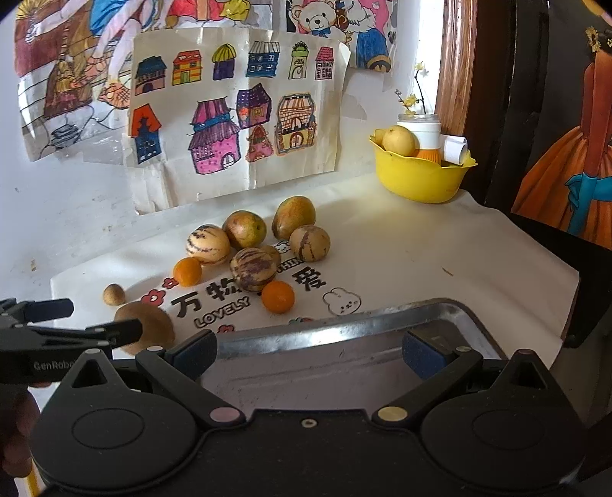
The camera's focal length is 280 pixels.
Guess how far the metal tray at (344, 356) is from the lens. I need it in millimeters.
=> about 258mm
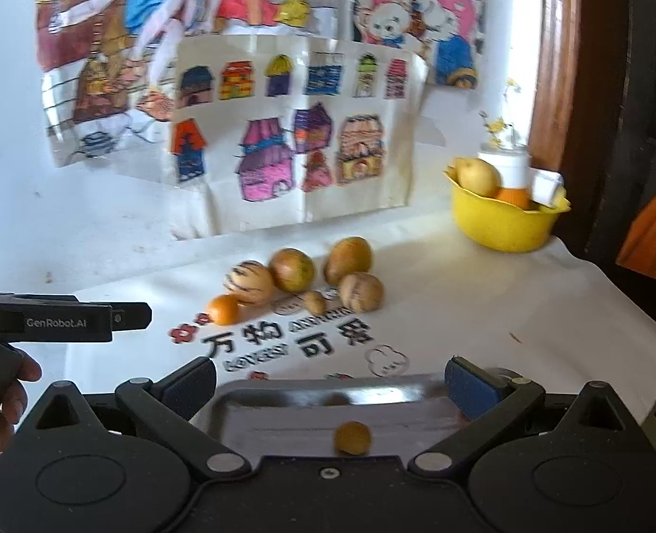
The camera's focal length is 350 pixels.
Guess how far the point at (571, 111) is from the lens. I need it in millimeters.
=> about 457mm
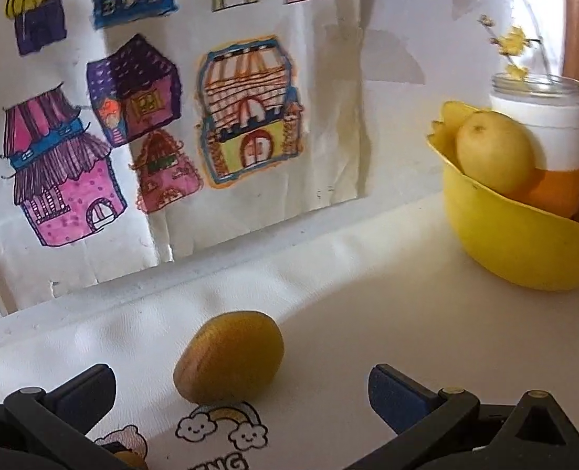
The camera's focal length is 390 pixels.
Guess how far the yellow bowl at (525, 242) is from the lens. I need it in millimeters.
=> about 244mm
